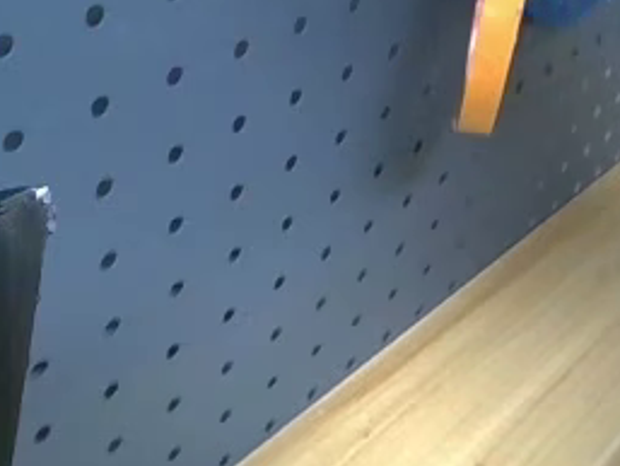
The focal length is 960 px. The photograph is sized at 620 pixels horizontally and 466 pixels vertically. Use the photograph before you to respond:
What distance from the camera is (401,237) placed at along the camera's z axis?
1.256 feet

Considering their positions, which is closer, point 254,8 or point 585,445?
point 254,8

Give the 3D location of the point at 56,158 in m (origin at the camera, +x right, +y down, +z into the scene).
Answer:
(-0.062, -0.018, 0.230)

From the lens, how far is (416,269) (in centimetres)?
40.5

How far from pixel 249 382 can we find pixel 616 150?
28.3 cm

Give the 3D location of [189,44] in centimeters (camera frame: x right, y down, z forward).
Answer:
(-3.1, -4.9, 24.4)

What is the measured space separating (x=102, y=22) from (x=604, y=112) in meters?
0.339

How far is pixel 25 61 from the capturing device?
20.9 cm

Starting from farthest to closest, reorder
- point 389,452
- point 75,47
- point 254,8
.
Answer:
1. point 389,452
2. point 254,8
3. point 75,47

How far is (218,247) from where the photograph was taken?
0.295 m

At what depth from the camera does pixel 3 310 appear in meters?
0.090

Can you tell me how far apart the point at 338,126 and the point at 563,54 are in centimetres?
15.6

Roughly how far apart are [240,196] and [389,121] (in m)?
0.072

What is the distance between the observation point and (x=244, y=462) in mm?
363

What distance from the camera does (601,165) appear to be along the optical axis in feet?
1.714

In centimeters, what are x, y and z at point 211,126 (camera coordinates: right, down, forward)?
(-2.8, -3.0, 26.6)

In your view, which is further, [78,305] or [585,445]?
[585,445]

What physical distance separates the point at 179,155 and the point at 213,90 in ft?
0.067

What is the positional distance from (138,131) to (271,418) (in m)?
0.159

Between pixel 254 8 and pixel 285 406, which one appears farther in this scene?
pixel 285 406

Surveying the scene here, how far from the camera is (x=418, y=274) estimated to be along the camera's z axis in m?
0.409

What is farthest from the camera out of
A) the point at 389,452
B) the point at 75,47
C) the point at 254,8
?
the point at 389,452

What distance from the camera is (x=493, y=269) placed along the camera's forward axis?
463 millimetres
